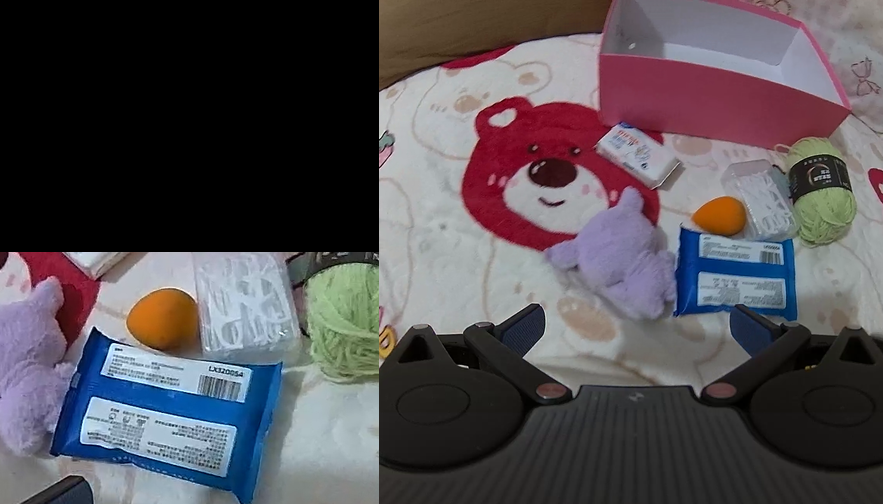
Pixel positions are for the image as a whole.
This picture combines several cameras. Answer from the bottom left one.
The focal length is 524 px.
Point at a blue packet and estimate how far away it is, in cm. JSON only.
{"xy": [166, 416], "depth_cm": 29.3}
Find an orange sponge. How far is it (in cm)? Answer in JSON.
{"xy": [163, 314], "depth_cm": 30.8}
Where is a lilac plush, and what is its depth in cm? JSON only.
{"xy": [9, 367], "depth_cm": 30.0}
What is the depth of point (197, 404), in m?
0.29
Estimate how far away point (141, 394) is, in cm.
29.9
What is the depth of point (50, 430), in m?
0.30
